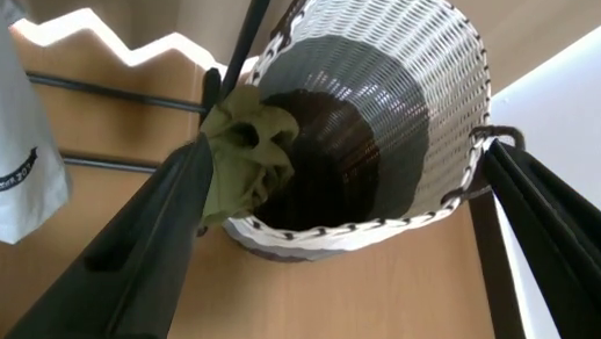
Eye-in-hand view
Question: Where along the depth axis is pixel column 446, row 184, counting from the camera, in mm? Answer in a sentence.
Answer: From the viewpoint of this photo, pixel column 446, row 184 is 522mm away.

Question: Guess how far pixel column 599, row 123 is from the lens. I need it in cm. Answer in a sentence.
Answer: In this image, the depth of pixel column 599, row 123 is roughly 81.4cm.

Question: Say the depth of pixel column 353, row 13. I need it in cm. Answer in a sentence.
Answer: From the lens, pixel column 353, row 13 is about 67.2cm away.

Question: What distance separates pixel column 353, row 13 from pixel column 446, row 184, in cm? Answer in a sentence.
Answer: The straight-line distance between pixel column 353, row 13 and pixel column 446, row 184 is 35.4cm.

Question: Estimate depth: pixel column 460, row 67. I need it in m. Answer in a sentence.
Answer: Pixel column 460, row 67 is at a depth of 0.671m.

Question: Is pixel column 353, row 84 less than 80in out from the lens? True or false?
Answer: true

